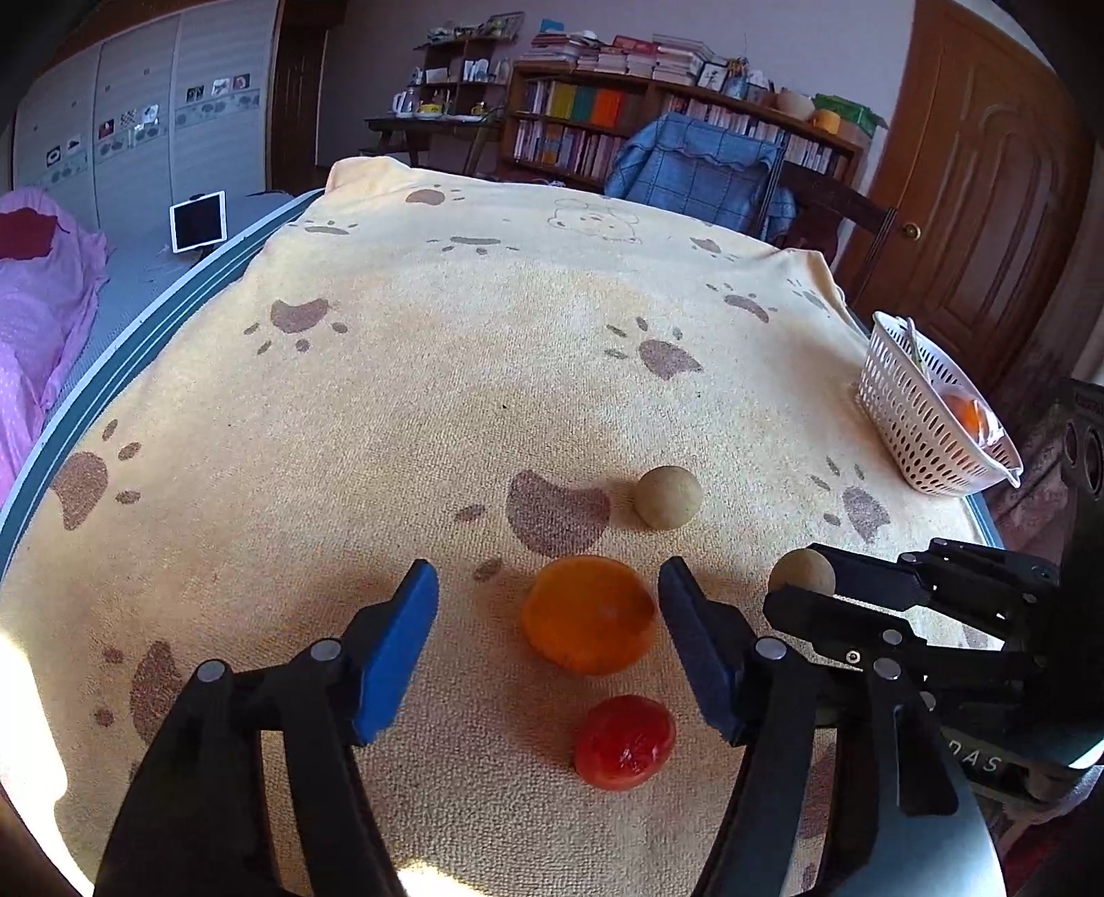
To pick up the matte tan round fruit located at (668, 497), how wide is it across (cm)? 2.9
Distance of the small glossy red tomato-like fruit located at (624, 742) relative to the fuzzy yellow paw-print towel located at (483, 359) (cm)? 19.1
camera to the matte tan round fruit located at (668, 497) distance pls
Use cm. 16.2
